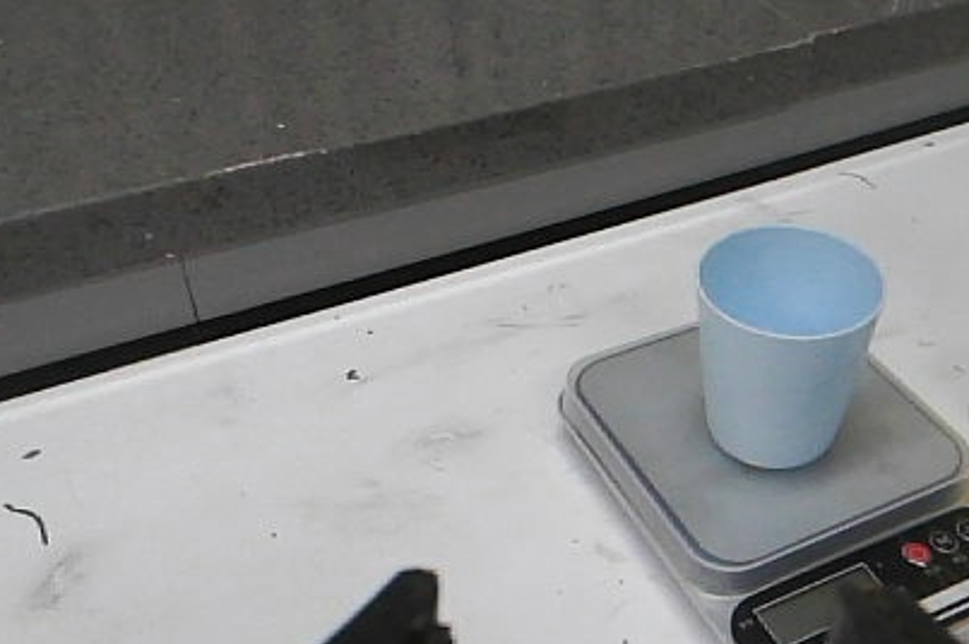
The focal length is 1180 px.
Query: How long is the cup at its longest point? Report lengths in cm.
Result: 10.1 cm
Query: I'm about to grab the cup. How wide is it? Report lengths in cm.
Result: 6.6 cm
